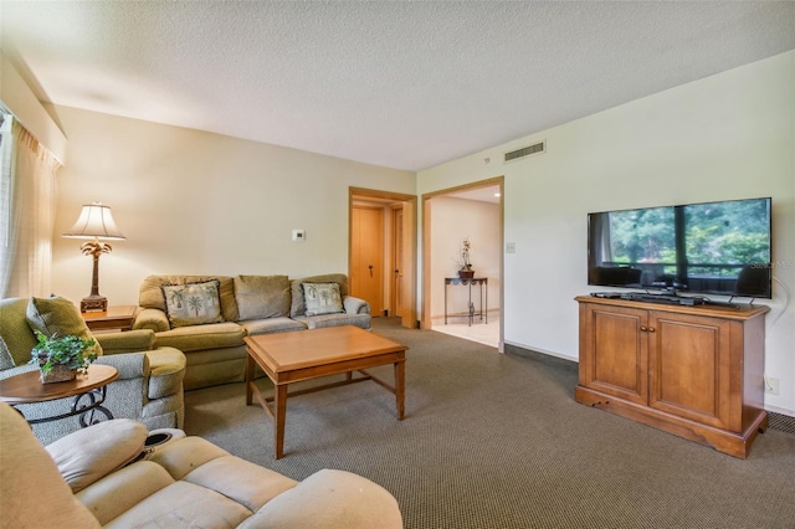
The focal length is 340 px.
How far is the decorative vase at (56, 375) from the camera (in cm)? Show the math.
Opposite edges: (39, 376), (77, 372)
Actual size ≈ 17.6 cm
Apparent size = sqrt((77 - 39)^2 + (376 - 372)^2) = 38 px
Depth = focal length * actual size / apparent size = 340 * 17.6 / 38 = 157.5 cm
